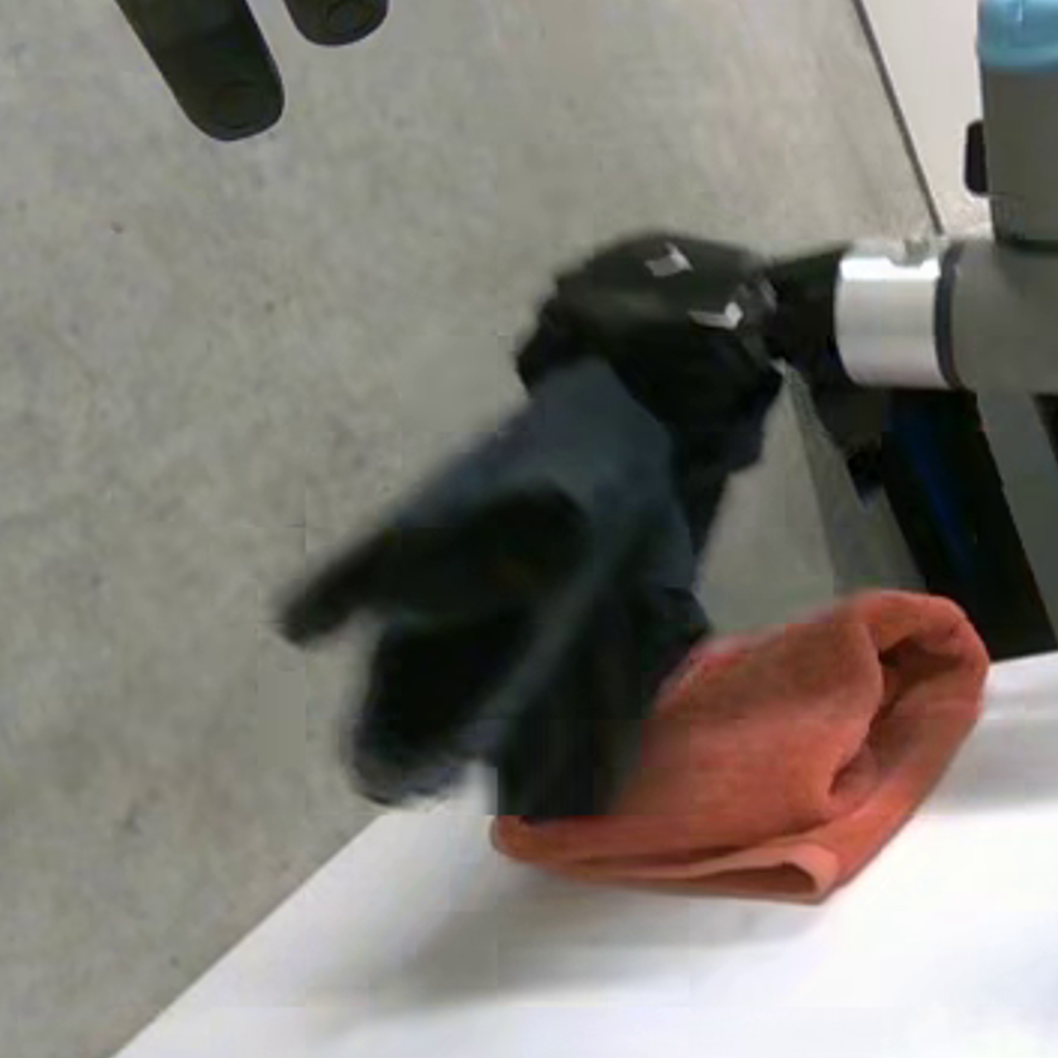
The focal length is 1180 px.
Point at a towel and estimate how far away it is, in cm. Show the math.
Location: (792, 744)
Opposite edges: (635, 882), (957, 613)
Size in the image = sqrt((957 - 635)^2 + (882 - 613)^2) = 420 px
Real size: about 22.1 cm
Depth = focal length * real size / size in the image = 1180 * 22.1 / 420 = 62.1 cm
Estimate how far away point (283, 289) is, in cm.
93.8
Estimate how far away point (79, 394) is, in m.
0.760
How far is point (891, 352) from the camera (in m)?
0.492
